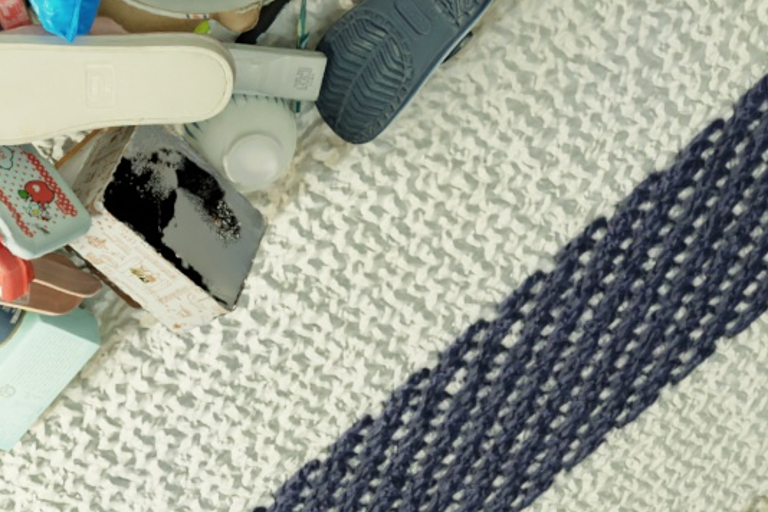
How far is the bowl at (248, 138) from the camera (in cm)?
130.1
